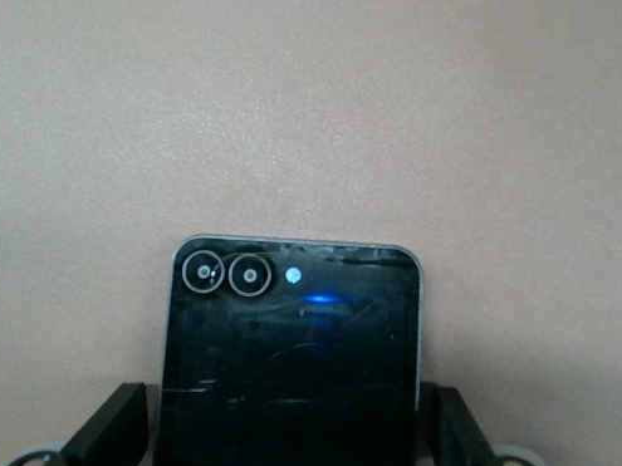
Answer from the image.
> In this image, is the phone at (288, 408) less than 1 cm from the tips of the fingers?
no
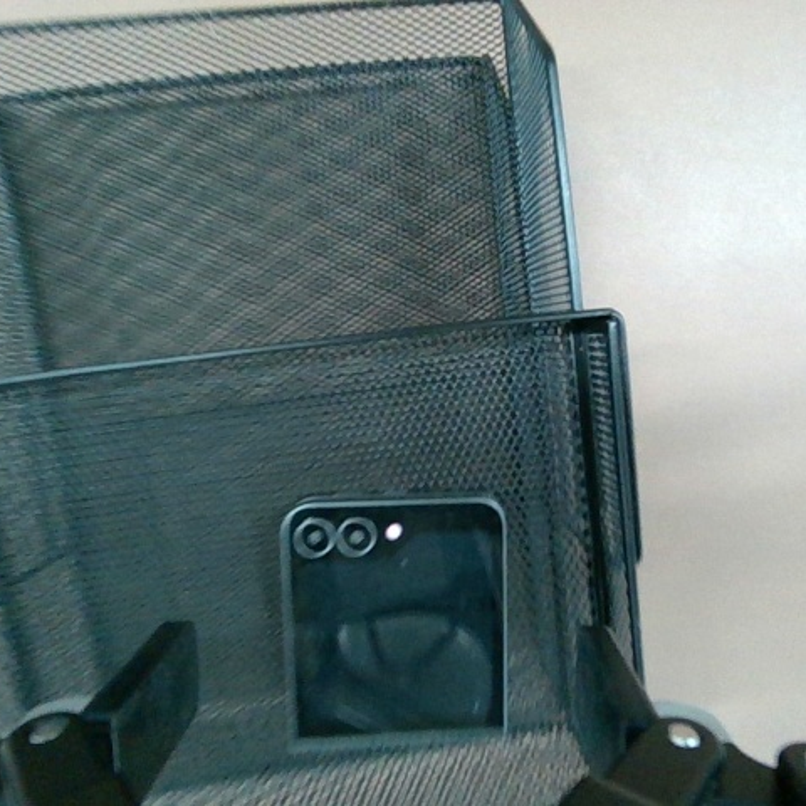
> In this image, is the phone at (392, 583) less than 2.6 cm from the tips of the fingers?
no
